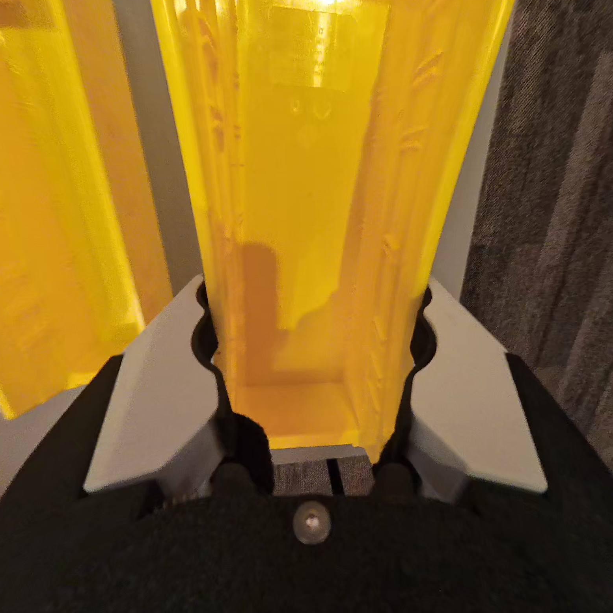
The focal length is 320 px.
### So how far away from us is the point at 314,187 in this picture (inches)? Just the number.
7.8

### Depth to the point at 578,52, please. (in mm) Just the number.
793

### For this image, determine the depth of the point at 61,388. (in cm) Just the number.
27.5

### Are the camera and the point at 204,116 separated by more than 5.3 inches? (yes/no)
No

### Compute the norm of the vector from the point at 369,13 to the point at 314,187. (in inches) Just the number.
3.5

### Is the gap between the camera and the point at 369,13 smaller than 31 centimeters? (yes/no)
Yes

